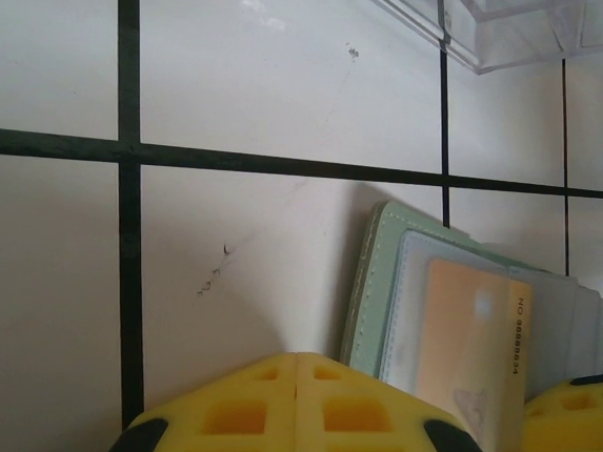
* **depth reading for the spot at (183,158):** 8 cm.
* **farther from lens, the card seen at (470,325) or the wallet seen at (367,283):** The card.
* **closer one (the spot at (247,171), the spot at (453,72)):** The spot at (247,171).
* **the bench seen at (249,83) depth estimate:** 9 cm.
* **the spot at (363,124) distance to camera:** 11 cm.
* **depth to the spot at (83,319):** 7 cm.
